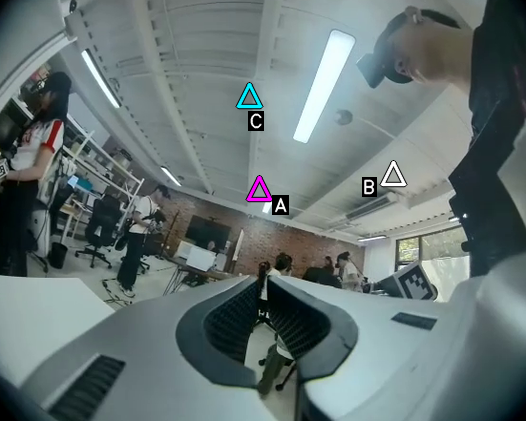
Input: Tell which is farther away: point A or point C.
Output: point A
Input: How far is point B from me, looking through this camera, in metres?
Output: 2.01
